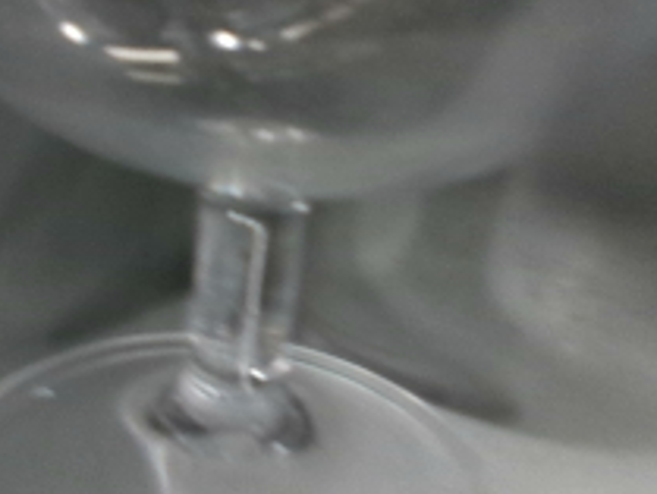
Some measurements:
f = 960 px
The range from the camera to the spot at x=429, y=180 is 13.2cm.
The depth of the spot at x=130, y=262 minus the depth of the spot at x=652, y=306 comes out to 2.5cm.
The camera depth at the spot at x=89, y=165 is 13.7cm.
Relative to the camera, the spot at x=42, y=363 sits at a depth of 13.7cm.
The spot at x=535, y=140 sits 12.7cm from the camera.
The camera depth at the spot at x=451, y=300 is 13.8cm.
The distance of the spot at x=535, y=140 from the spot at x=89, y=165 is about 6.3cm.
